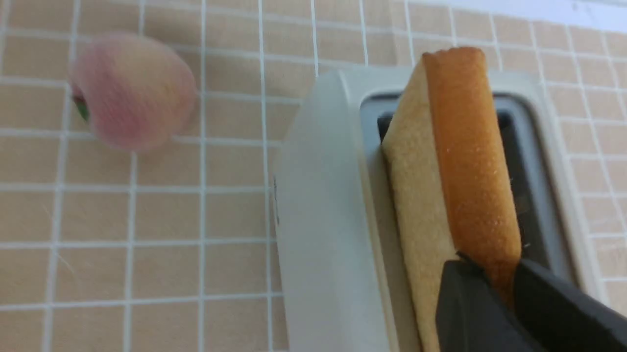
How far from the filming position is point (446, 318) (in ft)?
0.340

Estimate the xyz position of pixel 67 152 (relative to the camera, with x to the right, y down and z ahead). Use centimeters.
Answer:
(-17.4, -2.0, 31.1)

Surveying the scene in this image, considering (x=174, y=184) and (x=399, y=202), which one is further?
(x=174, y=184)

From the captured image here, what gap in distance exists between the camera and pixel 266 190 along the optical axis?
34.7cm

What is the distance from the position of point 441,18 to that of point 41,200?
16.27 inches

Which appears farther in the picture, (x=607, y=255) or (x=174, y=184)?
(x=607, y=255)

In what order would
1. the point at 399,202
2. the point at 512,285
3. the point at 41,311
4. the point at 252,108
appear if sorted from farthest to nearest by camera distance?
1. the point at 252,108
2. the point at 41,311
3. the point at 399,202
4. the point at 512,285

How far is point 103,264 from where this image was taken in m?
0.296

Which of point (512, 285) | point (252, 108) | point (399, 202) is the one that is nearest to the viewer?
point (512, 285)

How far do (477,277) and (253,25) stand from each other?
0.344 meters

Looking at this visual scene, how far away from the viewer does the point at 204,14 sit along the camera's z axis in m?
0.380

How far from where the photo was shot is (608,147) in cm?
49.8

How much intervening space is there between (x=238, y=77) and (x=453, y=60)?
270 millimetres

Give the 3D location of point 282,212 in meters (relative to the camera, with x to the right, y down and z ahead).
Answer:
(-0.024, 0.022, 0.309)

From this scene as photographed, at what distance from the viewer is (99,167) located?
0.315 m

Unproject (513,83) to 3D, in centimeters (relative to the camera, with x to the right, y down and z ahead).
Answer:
(9.9, -4.9, 22.3)

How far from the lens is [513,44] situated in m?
0.505

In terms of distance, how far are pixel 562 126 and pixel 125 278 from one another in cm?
45.6

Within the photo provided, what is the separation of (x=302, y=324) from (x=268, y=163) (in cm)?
14.0

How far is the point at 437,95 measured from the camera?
12.8 cm

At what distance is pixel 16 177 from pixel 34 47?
101 mm

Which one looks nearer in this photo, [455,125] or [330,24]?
[455,125]

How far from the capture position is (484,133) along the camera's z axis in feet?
0.401
